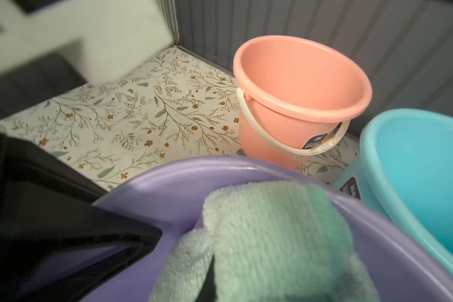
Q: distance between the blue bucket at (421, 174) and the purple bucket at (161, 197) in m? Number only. 0.376
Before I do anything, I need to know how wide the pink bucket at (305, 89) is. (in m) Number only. 0.196
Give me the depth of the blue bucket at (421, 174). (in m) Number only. 0.275
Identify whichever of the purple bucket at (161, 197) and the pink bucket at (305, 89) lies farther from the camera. pink bucket
